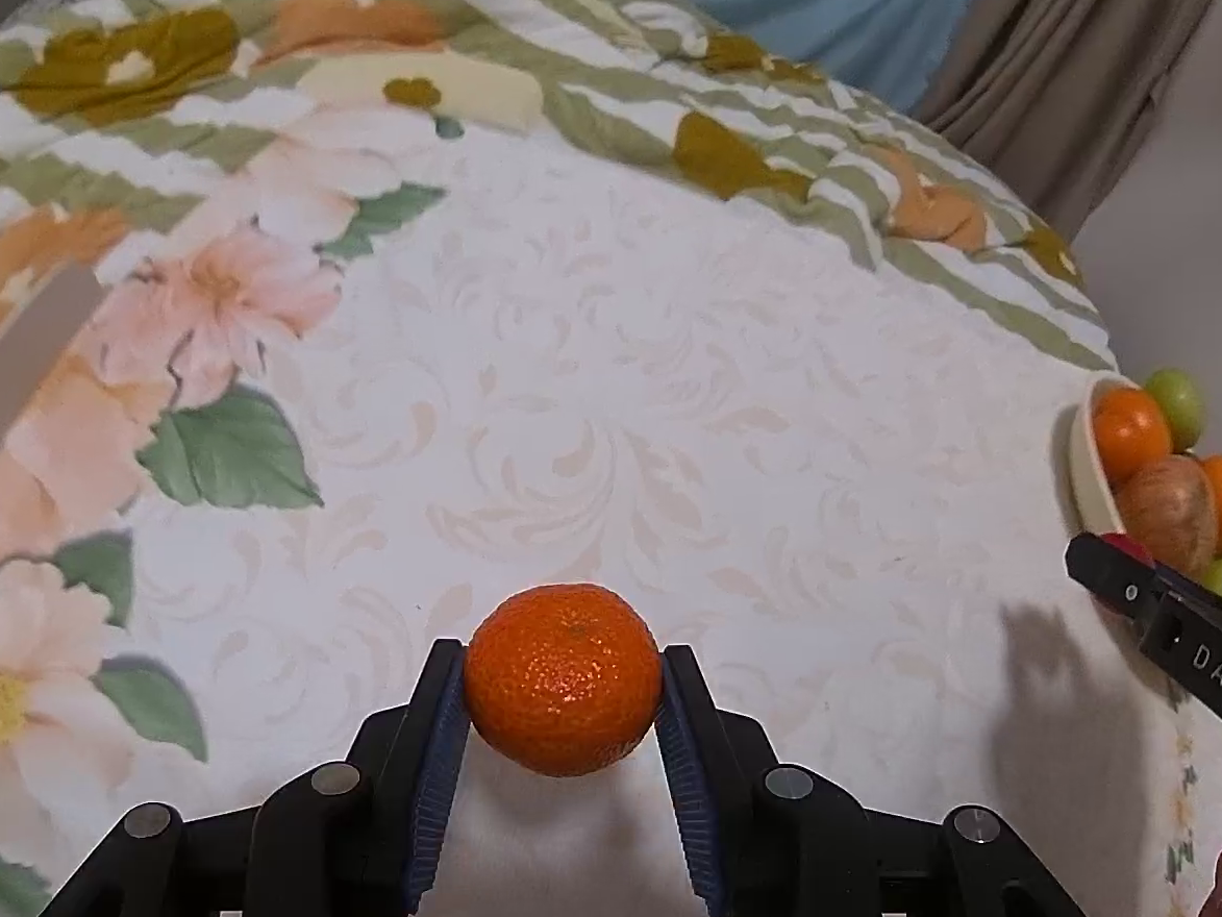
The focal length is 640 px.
If you cut the picture in two and binned the half without the part of the bowl at (1092, 496), which half, right or left, did you bin?

Left

After exchanging the two side halves of this picture, would the right half contain the part of the bowl at (1092, 496)?

No

